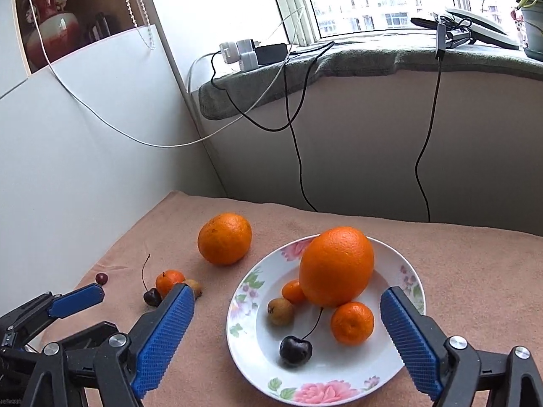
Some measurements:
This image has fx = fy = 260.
Prompt: Tell me the distance from the viewpoint to the small round brown fruit seen at [279, 309]. Answer in a sentence.
Response: Along the camera's viewing axis, the small round brown fruit seen at [279, 309] is 9.0 inches out.

Prompt: Am I right that the small round brown fruit seen at [279, 309] is wider than 2 inches? Write 1 for yes and 0 for no.
Response: 0

Prompt: the large orange seen at [338, 262], width
Answer in a sentence.
Response: For the large orange seen at [338, 262], the width is 2.5 inches.

Prompt: the depth at the large orange seen at [338, 262]? Answer in a sentence.
Response: The large orange seen at [338, 262] has a depth from the camera of 8.0 inches.

Prompt: the depth at the dark cherry seen at [296, 351]? Answer in a sentence.
Response: From the viewpoint of this photo, the dark cherry seen at [296, 351] is 7.6 inches away.

